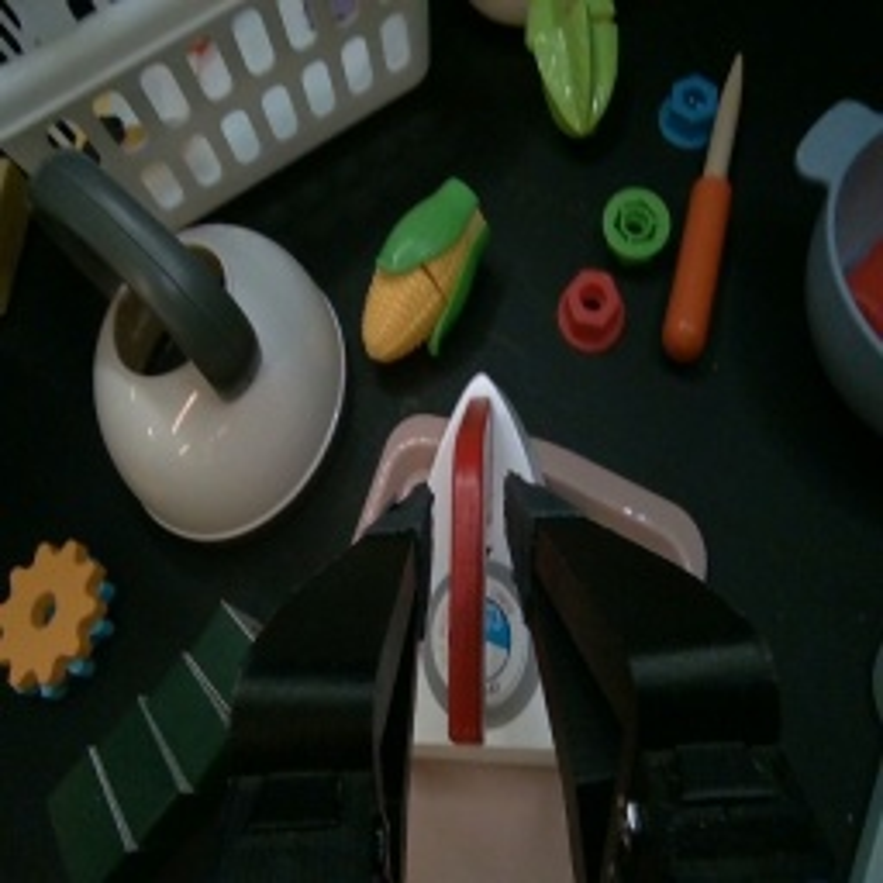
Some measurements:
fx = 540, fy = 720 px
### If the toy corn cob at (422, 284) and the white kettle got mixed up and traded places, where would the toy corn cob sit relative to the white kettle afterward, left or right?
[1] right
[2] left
[2]

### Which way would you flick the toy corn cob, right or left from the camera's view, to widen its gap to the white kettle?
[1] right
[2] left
[1]

